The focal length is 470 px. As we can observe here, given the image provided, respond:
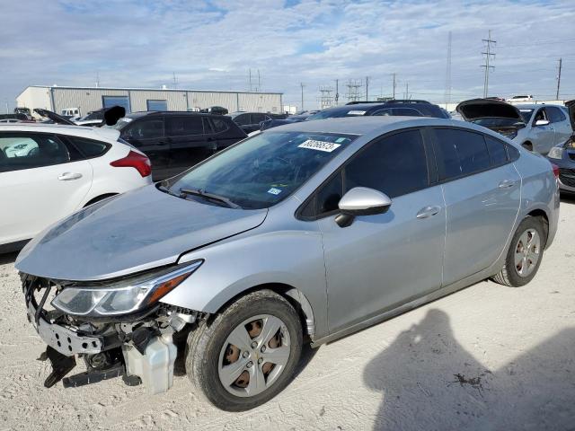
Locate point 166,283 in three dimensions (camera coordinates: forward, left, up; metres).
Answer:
(2.34, 0.60, -0.34)

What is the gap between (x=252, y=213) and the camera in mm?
2760

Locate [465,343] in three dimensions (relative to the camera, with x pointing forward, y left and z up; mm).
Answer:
(3424, -1296, -930)

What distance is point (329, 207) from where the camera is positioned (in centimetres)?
292

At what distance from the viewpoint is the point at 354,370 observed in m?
3.10

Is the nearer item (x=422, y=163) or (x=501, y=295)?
(x=422, y=163)

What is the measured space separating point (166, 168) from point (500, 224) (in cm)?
657

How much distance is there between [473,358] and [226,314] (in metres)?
1.82

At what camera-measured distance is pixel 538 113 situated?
11523 mm

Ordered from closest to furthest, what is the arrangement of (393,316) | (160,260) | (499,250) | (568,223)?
(160,260)
(393,316)
(499,250)
(568,223)

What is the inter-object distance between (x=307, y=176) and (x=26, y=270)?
170cm

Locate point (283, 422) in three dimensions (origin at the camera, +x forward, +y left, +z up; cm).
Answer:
(262, 2, -115)

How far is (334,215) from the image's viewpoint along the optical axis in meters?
2.90

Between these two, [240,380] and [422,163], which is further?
[422,163]

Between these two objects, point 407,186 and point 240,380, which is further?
point 407,186

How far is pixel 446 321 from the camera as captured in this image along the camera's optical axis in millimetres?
3748

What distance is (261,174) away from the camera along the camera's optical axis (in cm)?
332

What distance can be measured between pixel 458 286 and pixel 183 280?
7.80 feet

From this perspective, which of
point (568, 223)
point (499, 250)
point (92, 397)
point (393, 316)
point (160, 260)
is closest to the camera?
point (160, 260)

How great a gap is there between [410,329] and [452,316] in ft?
1.47

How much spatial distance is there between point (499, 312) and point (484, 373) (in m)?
1.00

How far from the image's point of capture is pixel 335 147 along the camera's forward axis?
10.4 feet

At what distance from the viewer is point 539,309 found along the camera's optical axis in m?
3.97
